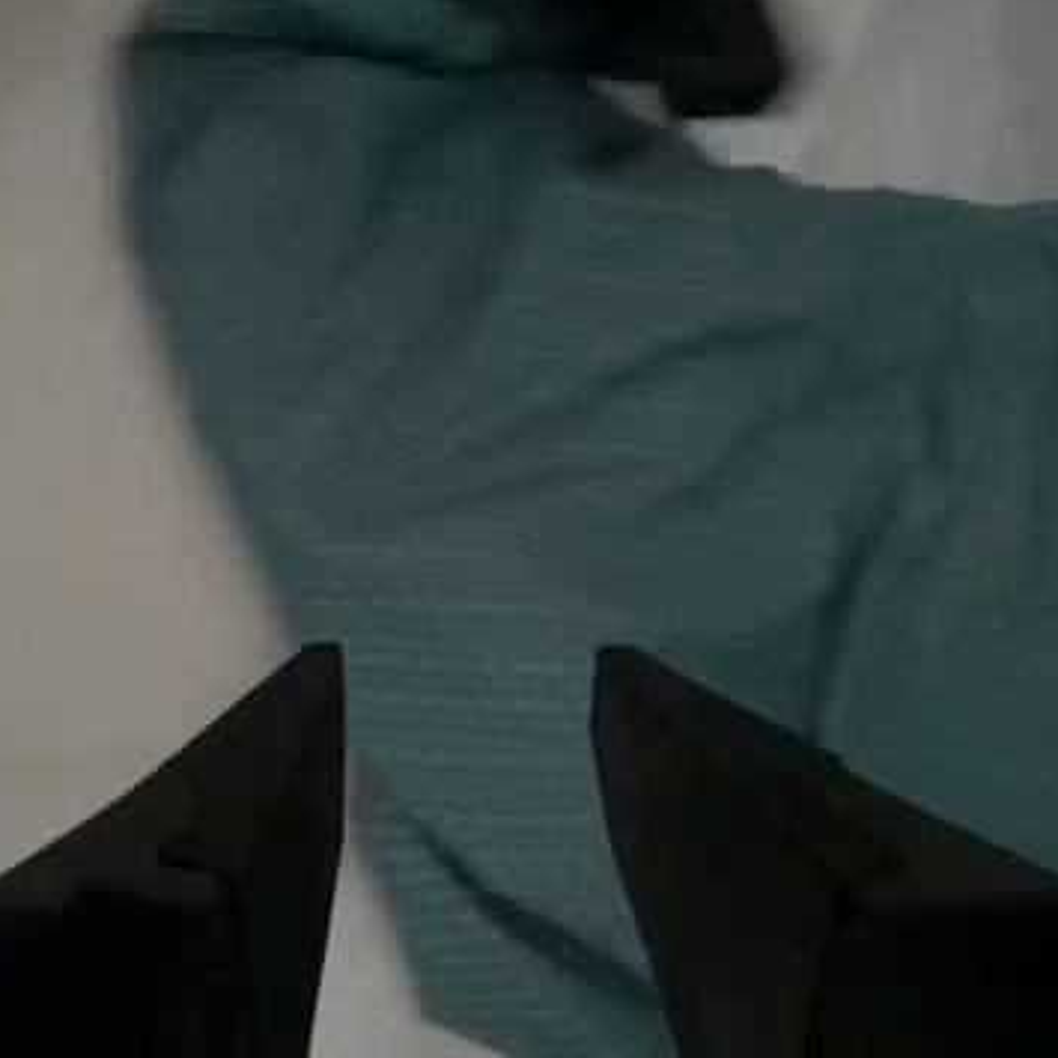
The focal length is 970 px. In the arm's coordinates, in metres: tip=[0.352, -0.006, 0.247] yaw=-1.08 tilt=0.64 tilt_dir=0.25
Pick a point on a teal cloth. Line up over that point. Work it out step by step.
Teal cloth: pixel (877, 448)
Where the gripper would land: (315, 767)
Gap right in the image ≈ 0.229 m
Gap up in the image ≈ 0.130 m
Image right, in the arm's axes = (cos(yaw), sin(yaw)) = (cos(-1.08), sin(-1.08)) = (0.471, -0.882)
Image up, in the arm's axes = (-sin(yaw), cos(yaw)) = (0.882, 0.471)
Move = gap right × image right + gap up × image up = 0.229 × (0.471, -0.882) + 0.130 × (0.882, 0.471) = (0.223, -0.141) m
Target = tip + move = (0.352, -0.006) + (0.223, -0.141) = (0.575, -0.147) m
Distance to move = √(0.223² + (-0.141)²) = 0.264 m
Lined up to begin with (within 0.02 m)? 0.264 ≥ 0.02, so no
